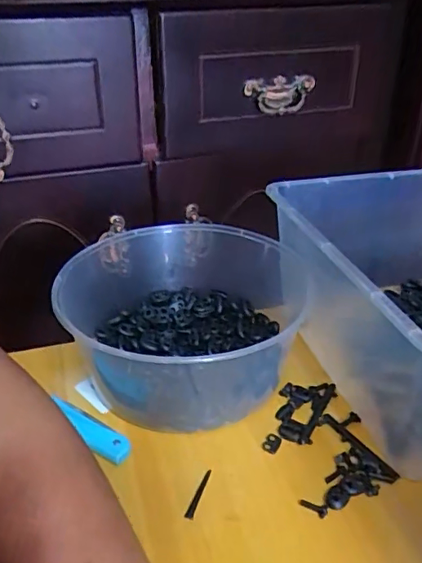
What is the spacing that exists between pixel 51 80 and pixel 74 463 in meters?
0.414

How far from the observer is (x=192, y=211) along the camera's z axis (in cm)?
66.7

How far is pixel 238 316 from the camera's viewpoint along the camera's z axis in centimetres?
54.6

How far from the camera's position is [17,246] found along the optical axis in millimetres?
609

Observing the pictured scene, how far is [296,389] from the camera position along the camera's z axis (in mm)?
471

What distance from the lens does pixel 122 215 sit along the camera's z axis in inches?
25.23

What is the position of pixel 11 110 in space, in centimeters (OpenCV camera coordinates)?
(-21.0, -18.0, 53.5)

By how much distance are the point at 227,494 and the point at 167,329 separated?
7.12 inches

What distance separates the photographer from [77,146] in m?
0.578

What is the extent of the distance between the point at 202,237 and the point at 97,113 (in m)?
0.195

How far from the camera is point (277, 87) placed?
615mm

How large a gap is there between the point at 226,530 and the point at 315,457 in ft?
0.313

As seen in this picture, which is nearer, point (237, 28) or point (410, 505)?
point (410, 505)

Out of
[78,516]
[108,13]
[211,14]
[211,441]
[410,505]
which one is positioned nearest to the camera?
[78,516]

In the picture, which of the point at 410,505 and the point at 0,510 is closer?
the point at 0,510

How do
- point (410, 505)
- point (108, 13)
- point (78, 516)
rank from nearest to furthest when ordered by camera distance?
point (78, 516), point (410, 505), point (108, 13)

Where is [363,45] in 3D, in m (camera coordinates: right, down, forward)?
(0.207, -0.321, 0.699)

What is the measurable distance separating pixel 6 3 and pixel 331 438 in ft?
1.589

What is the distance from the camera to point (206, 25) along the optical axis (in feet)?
1.929

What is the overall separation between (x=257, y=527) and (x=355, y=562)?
67mm

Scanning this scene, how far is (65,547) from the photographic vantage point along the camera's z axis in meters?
0.225

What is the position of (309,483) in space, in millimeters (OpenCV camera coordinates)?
(74, 152, 391)
